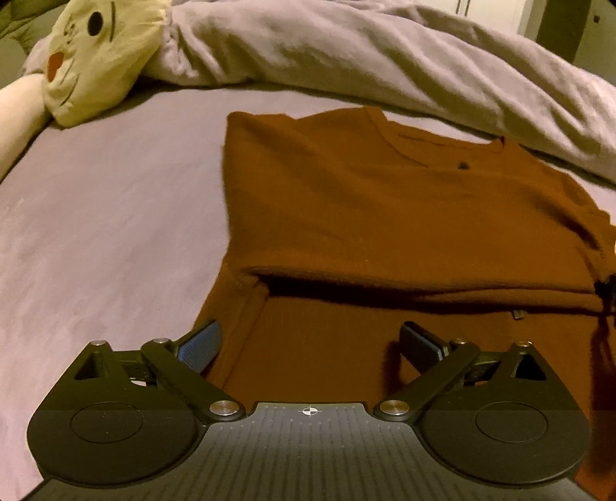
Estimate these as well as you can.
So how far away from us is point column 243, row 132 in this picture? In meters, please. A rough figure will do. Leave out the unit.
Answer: 0.23
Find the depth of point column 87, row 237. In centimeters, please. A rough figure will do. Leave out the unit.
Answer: 20
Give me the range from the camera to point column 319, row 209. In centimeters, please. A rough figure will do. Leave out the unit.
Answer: 20
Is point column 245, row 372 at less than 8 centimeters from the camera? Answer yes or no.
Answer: No
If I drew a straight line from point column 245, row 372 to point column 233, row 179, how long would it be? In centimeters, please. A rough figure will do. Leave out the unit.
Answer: 15
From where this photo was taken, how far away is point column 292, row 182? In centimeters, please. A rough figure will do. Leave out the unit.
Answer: 21
